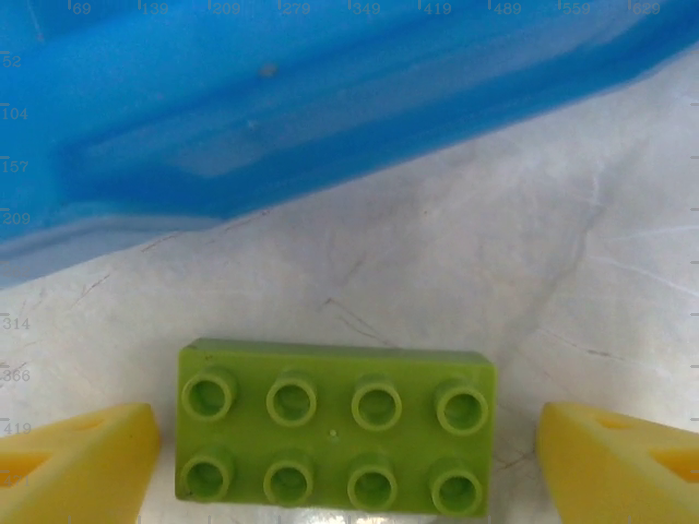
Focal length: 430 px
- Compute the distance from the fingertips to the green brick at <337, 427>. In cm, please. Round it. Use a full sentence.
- The gap from the gripper tips to the green brick at <337, 427> is around 1 cm.
